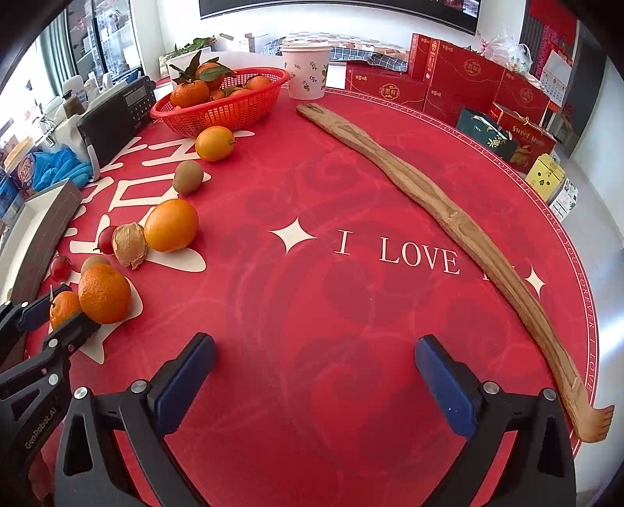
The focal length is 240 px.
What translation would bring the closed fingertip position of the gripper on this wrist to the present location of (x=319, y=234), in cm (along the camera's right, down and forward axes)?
(0.2, -5.6, 1.9)

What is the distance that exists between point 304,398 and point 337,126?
233 millimetres

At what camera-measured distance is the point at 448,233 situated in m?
0.148

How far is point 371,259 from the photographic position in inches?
5.49

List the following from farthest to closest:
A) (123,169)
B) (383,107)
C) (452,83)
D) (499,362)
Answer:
(452,83)
(383,107)
(123,169)
(499,362)

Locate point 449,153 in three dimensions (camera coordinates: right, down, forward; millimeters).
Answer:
(148, -124, 213)

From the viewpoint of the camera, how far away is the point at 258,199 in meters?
0.166

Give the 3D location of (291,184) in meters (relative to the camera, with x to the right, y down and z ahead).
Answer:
(-0.018, -0.063, 0.174)

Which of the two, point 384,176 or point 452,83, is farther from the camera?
point 452,83

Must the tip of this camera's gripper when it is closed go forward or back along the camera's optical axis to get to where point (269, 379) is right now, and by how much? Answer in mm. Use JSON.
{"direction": "back", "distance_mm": 25}

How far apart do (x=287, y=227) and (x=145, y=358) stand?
0.395 ft

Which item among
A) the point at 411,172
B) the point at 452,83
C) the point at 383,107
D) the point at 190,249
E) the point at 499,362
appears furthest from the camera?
the point at 452,83

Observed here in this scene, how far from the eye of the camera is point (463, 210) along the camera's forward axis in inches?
6.50

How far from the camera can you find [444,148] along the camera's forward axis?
219 mm

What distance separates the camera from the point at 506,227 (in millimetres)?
159

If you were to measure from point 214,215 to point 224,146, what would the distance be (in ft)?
0.227

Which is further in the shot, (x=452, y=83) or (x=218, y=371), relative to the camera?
(x=452, y=83)

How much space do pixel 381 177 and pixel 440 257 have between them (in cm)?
8.2

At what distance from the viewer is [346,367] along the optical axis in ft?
0.353

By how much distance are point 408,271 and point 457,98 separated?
131.3cm

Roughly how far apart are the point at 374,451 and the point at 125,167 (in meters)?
0.354

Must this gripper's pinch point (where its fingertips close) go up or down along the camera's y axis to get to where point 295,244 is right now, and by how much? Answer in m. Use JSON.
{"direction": "up", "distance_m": 0.050}

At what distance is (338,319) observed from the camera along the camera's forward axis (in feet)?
0.395

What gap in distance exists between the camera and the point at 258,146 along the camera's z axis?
0.676 feet

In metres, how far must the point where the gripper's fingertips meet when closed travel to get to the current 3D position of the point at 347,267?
0.041

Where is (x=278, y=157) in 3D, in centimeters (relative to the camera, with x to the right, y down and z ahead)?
(-3.2, -9.6, 19.5)
